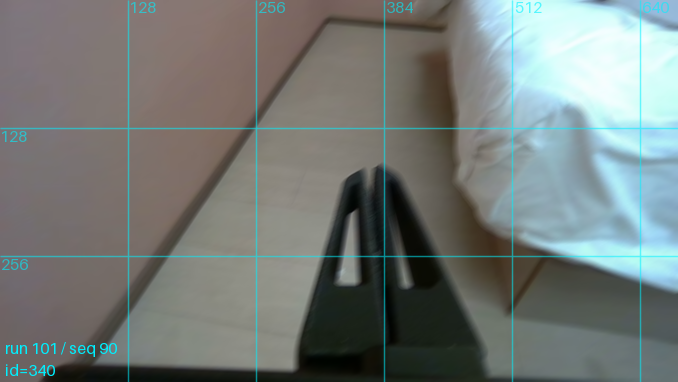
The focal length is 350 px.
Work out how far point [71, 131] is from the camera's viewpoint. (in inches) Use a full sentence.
Point [71, 131] appears at a camera distance of 23.2 inches.

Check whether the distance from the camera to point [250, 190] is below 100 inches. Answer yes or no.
Yes.

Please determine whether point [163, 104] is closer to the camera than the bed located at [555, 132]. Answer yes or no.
No.

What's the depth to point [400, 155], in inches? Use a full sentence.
The scene depth at point [400, 155] is 50.0 inches.

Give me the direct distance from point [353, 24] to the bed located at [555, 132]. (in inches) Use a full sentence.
The Euclidean distance from point [353, 24] to the bed located at [555, 132] measures 90.3 inches.

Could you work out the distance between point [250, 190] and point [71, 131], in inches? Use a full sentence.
In the real scene, point [250, 190] and point [71, 131] are separated by 21.9 inches, point to point.

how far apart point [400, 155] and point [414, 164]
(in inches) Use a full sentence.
In the real scene, point [400, 155] and point [414, 164] are separated by 2.6 inches, point to point.

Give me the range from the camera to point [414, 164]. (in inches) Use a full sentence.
Point [414, 164] lies at roughly 48.5 inches from the camera.

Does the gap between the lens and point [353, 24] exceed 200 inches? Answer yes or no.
No.

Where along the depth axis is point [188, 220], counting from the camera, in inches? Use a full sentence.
The depth of point [188, 220] is 39.2 inches.

